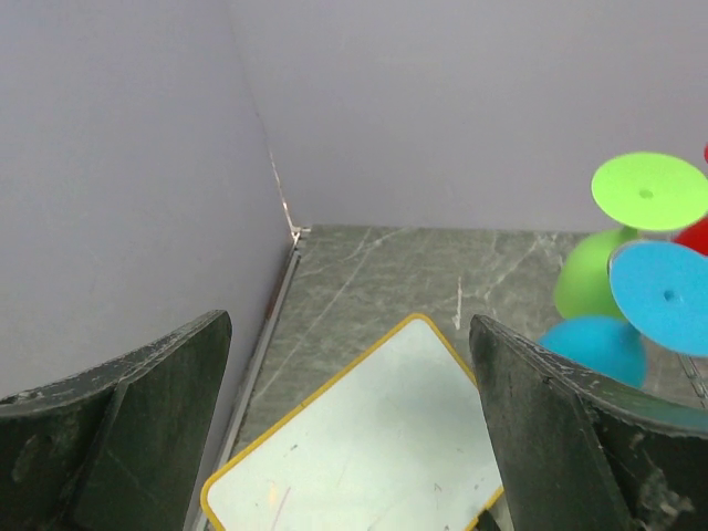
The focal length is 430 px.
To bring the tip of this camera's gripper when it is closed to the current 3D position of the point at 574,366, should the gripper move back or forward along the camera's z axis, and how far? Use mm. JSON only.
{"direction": "back", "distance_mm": 51}

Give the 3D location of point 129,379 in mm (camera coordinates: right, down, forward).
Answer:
(-45, 23, 88)

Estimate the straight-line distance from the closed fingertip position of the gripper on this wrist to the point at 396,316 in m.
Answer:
0.53

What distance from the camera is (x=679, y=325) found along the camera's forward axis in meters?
0.24

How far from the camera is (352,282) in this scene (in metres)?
0.73

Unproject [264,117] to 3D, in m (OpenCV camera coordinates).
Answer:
(-0.139, -0.239, 0.685)

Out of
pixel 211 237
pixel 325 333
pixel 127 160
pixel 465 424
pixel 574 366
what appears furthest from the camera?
pixel 325 333

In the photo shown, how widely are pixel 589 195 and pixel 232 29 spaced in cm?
59.6

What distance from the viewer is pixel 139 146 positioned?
41.0 cm

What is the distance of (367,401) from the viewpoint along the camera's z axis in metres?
0.46

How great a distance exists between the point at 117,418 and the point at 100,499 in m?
0.01

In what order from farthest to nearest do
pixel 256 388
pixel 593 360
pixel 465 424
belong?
pixel 256 388 → pixel 465 424 → pixel 593 360

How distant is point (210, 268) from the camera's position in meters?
0.55

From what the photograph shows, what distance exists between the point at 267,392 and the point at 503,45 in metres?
0.56

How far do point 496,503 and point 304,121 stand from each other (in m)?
0.58

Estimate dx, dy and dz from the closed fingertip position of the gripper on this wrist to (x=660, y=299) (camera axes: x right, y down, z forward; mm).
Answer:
(178, -1, 100)

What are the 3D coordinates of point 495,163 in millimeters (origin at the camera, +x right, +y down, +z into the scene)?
(225, -167, 684)

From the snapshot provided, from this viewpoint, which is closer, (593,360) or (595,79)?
(593,360)

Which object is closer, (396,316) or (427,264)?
(396,316)

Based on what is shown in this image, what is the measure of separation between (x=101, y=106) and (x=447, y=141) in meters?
0.48

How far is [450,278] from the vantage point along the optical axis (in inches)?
28.03

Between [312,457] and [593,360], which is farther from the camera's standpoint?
[312,457]

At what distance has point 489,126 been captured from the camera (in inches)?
25.22

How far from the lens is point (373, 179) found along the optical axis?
74.3cm

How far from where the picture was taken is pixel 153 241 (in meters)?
0.43

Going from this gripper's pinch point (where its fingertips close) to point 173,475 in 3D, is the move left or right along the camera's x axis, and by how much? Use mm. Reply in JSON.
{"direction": "left", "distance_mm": 45}

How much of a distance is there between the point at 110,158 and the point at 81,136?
33 millimetres
